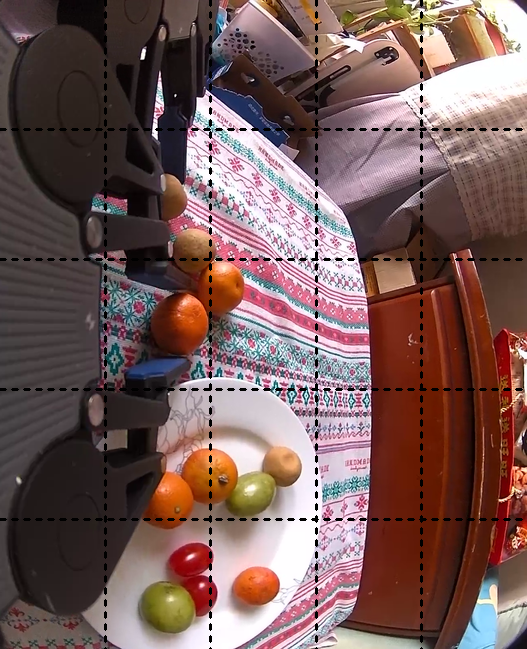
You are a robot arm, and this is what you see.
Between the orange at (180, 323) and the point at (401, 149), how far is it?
20.8 in
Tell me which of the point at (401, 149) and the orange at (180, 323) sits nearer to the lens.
the orange at (180, 323)
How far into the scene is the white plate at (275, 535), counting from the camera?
7.4 in
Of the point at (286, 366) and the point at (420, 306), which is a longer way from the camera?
the point at (420, 306)
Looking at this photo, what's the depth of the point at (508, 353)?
14.7 in
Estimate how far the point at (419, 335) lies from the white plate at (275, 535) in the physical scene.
10.4 in
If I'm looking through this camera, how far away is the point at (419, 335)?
12.4 in
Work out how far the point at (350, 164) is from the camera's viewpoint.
20.1 in
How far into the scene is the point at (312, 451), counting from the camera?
8.9 in
